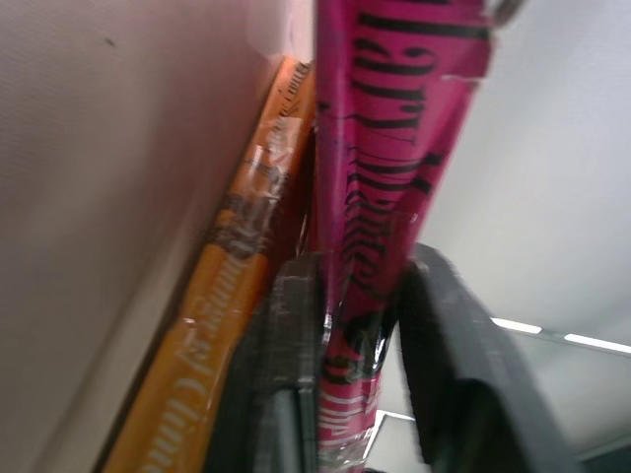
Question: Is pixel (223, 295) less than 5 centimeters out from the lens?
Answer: No.

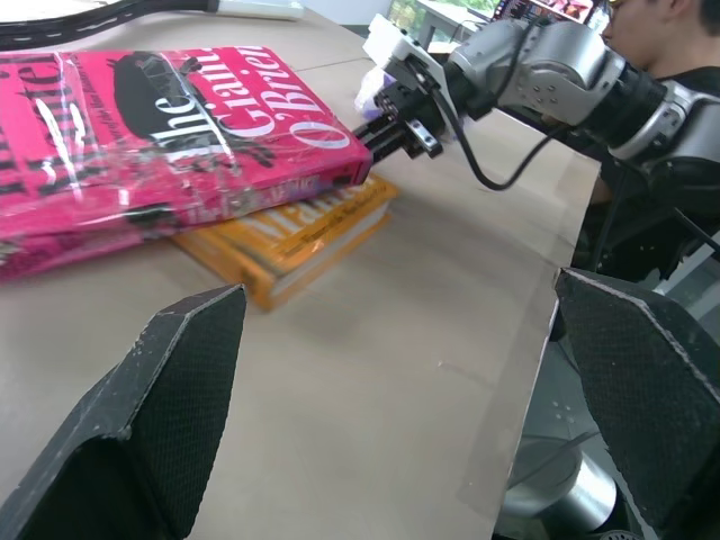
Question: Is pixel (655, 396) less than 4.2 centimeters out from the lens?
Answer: No.

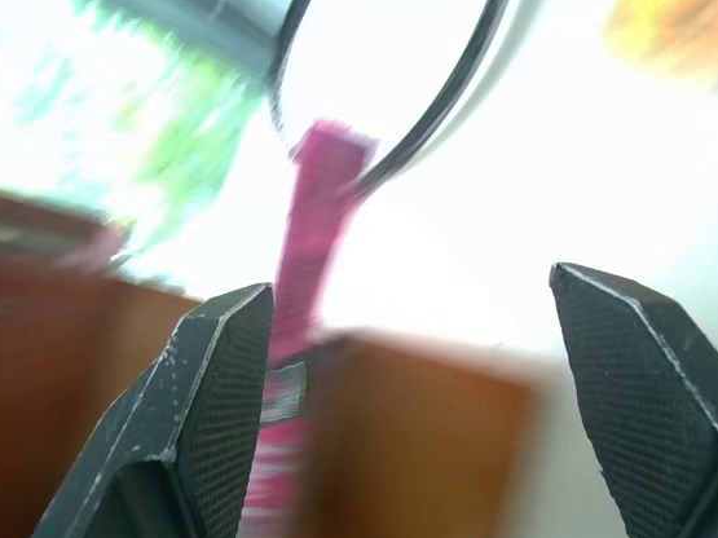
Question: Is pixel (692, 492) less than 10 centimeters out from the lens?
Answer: Yes.

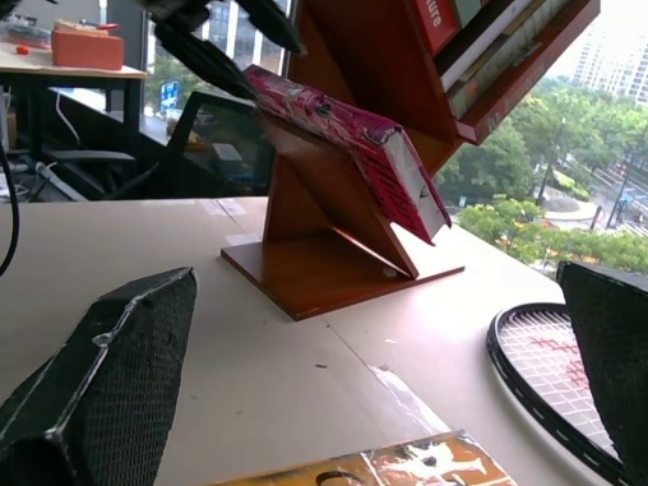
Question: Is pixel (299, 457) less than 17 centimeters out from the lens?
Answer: No.

